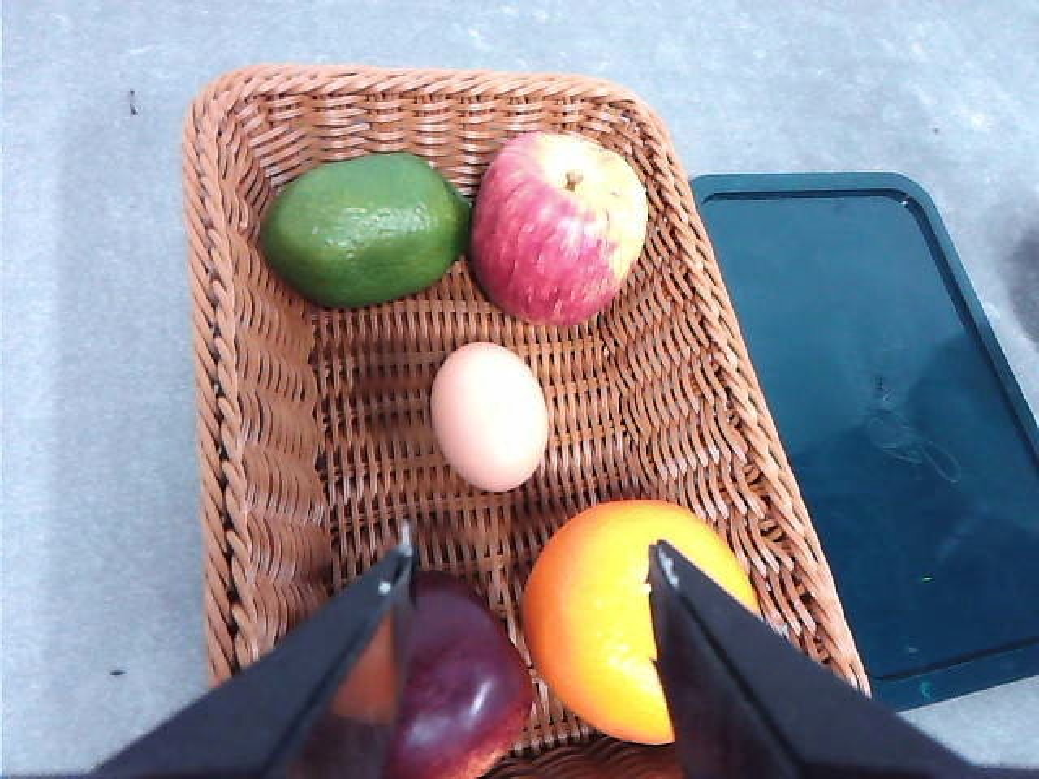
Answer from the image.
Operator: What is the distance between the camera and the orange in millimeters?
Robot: 231
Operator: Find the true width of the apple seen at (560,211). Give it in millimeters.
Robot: 68
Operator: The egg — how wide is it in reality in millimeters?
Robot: 43
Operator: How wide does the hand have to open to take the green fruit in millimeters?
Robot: 53
